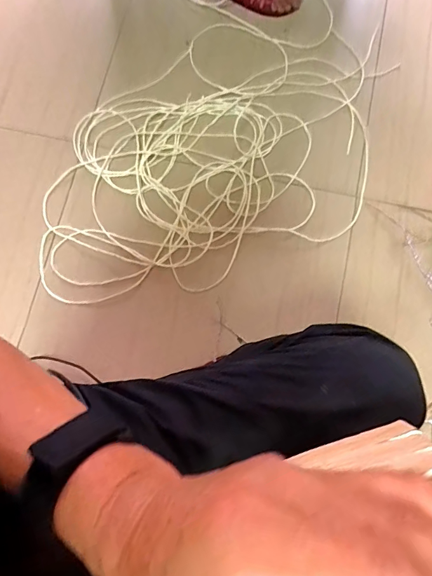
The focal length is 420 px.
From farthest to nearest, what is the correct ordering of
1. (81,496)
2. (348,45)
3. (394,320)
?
(348,45) → (394,320) → (81,496)

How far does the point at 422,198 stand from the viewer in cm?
87.9

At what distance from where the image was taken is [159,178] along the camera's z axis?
0.88 meters

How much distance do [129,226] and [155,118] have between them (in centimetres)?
25.9

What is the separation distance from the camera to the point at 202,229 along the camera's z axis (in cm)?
85.5

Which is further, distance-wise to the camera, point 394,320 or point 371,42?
point 371,42

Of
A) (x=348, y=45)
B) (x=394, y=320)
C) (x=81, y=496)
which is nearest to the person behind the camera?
(x=81, y=496)

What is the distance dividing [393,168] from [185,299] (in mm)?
530

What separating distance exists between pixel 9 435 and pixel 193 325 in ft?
2.04

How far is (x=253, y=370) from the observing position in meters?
0.37

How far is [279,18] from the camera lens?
1.00 meters

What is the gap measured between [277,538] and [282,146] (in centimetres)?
88.4

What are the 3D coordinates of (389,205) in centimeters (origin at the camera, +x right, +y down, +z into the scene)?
(36.2, -17.2, 86.9)

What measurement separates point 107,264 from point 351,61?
726 millimetres

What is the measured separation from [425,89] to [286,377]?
89.2 centimetres

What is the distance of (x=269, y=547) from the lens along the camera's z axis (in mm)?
119

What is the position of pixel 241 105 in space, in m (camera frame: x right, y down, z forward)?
(0.054, -0.395, 0.900)

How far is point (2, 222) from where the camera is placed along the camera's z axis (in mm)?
904

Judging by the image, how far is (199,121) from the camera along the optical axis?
0.91m

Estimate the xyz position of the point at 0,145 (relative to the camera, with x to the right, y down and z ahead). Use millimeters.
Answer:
(-474, -312, 915)

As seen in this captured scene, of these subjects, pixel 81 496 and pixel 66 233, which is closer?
pixel 81 496

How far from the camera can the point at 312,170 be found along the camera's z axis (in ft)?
2.93

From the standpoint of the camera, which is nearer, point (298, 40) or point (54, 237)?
point (54, 237)
